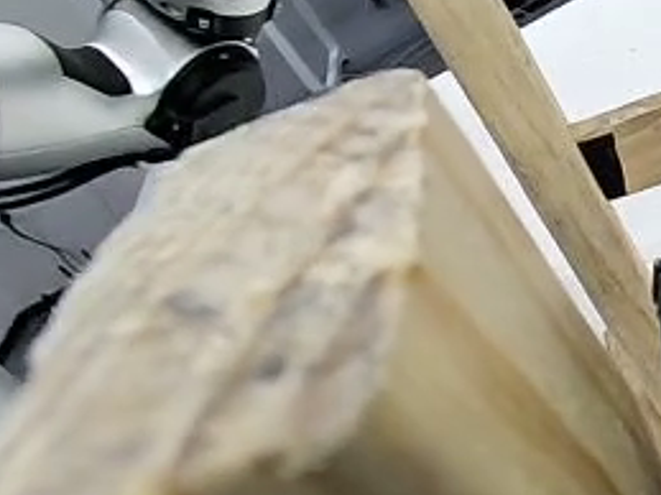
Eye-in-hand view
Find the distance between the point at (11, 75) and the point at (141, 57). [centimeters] 6.4cm
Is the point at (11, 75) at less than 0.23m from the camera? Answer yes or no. No
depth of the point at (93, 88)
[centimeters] 42.4cm
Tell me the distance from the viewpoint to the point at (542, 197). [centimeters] 18.1cm
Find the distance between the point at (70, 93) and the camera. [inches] 16.4in
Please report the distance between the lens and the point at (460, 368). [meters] 0.054m
